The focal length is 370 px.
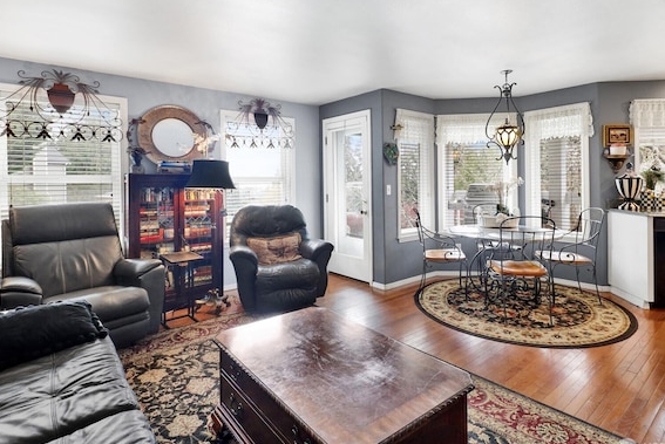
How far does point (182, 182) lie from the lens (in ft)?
13.0

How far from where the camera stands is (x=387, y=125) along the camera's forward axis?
4542 millimetres

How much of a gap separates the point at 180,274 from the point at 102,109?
6.06 feet

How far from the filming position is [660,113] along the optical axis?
4.07 metres

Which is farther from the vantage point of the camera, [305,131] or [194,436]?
[305,131]

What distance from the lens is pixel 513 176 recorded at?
4.85 metres

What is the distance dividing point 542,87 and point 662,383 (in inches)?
134

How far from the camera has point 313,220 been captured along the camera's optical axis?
5482mm

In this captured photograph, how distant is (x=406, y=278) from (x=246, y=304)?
7.02 feet

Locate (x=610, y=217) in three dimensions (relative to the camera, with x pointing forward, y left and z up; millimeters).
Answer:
(4166, -3201, 55)

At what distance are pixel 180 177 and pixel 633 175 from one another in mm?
5061

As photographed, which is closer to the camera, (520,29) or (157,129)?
(520,29)

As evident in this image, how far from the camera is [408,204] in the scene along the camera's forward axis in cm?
487

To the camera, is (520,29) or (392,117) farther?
(392,117)

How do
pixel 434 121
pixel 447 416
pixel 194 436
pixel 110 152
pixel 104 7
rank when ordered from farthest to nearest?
pixel 434 121
pixel 110 152
pixel 104 7
pixel 194 436
pixel 447 416

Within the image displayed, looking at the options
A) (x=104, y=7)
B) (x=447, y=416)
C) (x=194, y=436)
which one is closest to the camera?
(x=447, y=416)

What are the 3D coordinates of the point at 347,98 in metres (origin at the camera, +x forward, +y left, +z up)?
(4.97, -0.21, 1.65)

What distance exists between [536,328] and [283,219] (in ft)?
9.12

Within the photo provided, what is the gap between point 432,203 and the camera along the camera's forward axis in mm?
5075

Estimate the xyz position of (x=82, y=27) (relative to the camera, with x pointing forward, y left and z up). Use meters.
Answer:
(2.76, 1.80, 1.41)

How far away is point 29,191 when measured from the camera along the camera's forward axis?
11.8ft

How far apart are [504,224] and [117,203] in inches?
163

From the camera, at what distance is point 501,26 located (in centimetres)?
268
